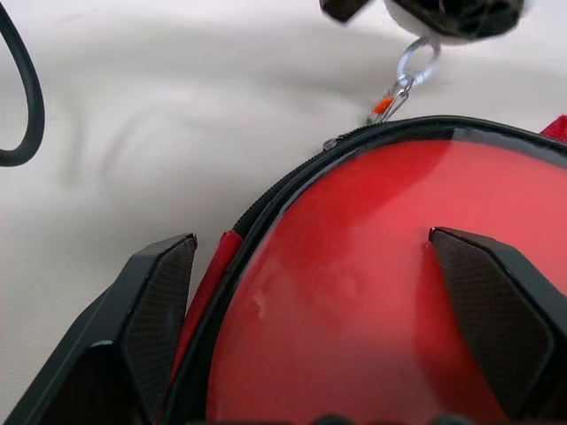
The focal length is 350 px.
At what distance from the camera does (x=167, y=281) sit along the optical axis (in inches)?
3.02

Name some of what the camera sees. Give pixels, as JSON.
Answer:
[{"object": "metal ring", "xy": [417, 61]}]

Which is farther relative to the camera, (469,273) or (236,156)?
(236,156)

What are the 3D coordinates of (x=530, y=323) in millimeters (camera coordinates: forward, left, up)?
(63, -45, -20)

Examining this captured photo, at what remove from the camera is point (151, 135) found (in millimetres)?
148

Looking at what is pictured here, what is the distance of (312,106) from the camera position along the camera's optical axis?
0.16 metres

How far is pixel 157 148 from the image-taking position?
144 millimetres

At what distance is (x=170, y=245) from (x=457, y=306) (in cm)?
7.2

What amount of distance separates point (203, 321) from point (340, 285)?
0.04 meters

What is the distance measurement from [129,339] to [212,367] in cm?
2.7

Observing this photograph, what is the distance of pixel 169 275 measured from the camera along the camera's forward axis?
0.257 feet

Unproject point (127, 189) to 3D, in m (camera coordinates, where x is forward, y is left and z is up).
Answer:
(0.131, 0.057, 0.009)

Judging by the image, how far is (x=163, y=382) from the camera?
70 millimetres

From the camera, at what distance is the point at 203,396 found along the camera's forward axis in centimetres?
7.8

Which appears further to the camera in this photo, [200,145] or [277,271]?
[200,145]

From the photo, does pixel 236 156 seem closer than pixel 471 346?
No

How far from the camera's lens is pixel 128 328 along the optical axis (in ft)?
0.20

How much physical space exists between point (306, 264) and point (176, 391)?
0.144 ft
